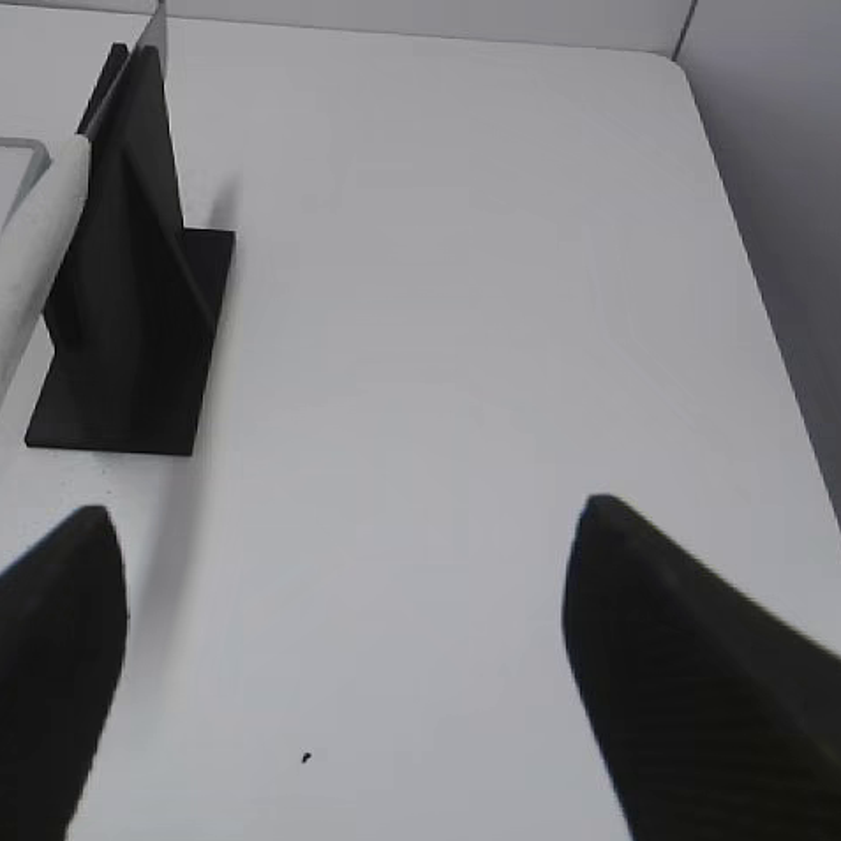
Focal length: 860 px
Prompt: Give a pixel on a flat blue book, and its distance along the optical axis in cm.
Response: no flat blue book in this image

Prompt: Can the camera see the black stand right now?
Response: yes

